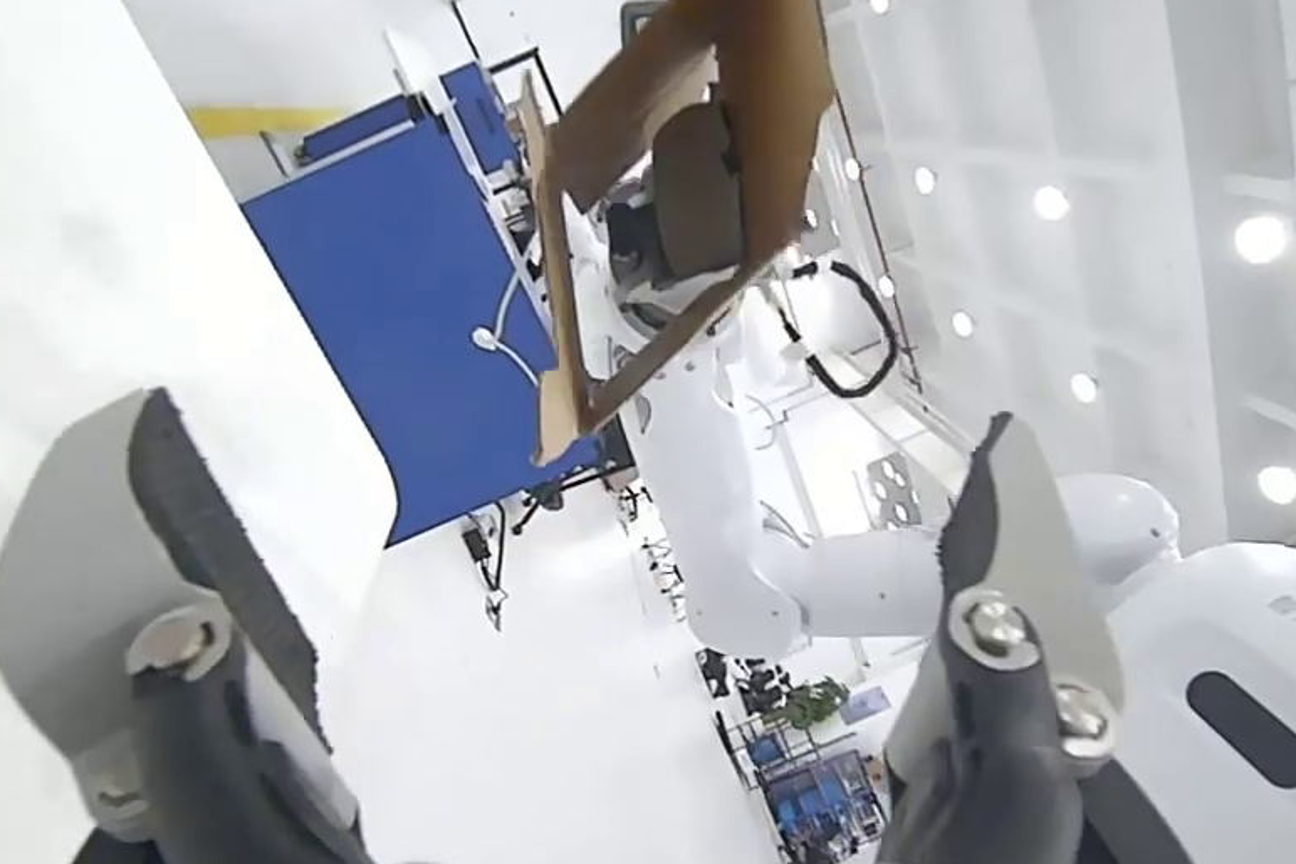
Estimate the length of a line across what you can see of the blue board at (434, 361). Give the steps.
Physical size: about 59.1 cm
Endpoints: (345, 158), (496, 501)
Apparent size = sqrt((496 - 345)^2 + (501 - 158)^2) = 375 px
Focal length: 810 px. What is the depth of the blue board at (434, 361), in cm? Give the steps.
Distance from the camera = focal length * physical size / apparent size = 810 * 59.1 / 375 = 127.7 cm
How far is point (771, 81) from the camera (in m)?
0.219
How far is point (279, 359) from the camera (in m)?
0.610
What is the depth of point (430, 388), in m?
1.288
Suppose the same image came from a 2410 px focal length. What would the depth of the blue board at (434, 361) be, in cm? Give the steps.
Distance from the camera = focal length * physical size / apparent size = 2410 * 59.1 / 375 = 379.8 cm
